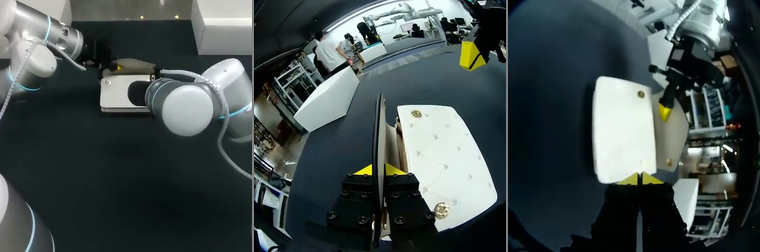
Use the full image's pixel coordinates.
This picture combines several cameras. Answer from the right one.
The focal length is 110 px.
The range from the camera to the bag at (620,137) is twenty-one centimetres.
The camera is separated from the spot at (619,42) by thirty-four centimetres.
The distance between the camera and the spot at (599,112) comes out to nineteen centimetres.
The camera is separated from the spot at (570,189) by sixteen centimetres.
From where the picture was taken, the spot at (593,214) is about eighteen centimetres away.
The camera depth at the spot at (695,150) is three hundred sixty centimetres.
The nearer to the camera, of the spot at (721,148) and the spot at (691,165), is the spot at (721,148).
